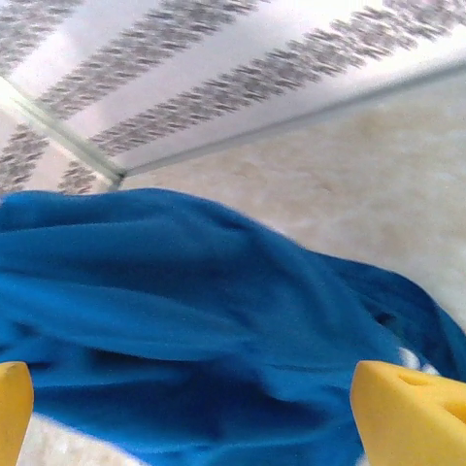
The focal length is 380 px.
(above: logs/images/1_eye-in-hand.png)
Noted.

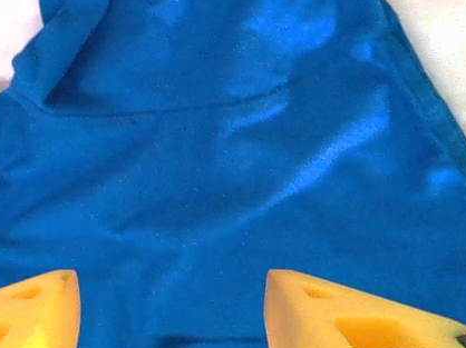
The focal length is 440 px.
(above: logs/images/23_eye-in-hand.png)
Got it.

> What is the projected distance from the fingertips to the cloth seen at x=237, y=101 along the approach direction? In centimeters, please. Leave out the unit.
13.2
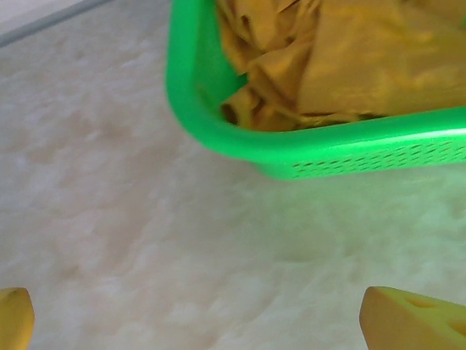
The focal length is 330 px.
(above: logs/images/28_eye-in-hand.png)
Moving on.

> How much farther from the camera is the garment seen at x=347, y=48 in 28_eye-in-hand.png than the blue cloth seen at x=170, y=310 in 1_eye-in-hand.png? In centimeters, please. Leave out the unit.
9.2
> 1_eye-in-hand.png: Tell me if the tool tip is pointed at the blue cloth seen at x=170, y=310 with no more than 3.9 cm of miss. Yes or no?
Yes
